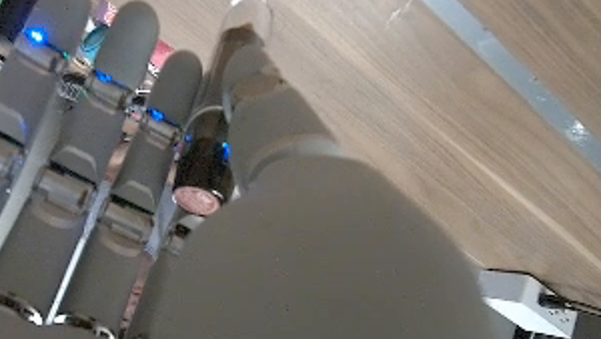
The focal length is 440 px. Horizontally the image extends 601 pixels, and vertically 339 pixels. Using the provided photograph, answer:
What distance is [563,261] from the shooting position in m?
0.712

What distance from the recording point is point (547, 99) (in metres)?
0.448

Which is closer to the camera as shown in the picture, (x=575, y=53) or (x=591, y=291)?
(x=575, y=53)

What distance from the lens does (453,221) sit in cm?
71.2

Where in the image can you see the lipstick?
(201, 185)

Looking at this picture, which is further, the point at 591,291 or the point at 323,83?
the point at 591,291

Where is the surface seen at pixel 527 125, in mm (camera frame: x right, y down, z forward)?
(189, -32, 485)

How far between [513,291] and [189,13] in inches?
24.87

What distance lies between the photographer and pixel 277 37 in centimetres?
46.1

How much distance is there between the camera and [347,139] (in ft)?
1.947

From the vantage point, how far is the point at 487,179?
585 millimetres

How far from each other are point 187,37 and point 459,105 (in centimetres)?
27.7

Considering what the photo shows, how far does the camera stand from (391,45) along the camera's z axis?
0.435 metres

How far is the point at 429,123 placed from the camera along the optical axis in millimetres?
522

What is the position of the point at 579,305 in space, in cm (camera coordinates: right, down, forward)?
(40.9, 20.3, 83.9)

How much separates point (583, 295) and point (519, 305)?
8.3cm

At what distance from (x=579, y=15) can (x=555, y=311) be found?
0.554 m

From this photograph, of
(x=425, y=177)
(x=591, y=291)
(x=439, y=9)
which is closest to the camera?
(x=439, y=9)
